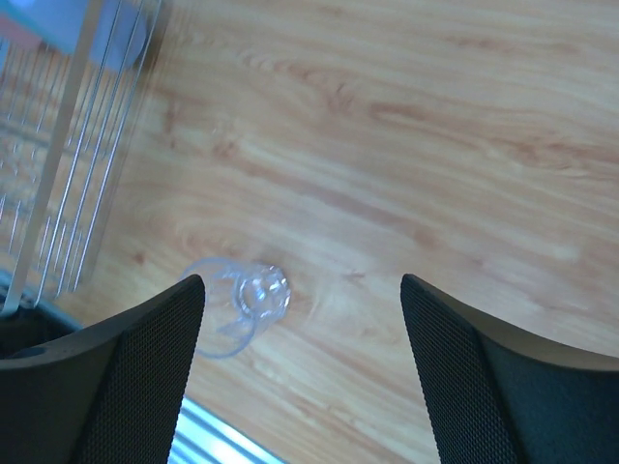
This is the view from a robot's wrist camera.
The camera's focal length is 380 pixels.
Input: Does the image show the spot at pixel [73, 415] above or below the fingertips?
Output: The spot at pixel [73, 415] appears below the fingertips in the image.
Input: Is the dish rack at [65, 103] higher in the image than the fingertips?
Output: Yes.
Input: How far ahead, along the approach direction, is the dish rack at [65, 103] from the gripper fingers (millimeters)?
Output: That'd be 235 millimeters.
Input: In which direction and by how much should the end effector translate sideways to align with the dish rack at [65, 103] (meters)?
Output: I'd say 0.225 meters to the left.
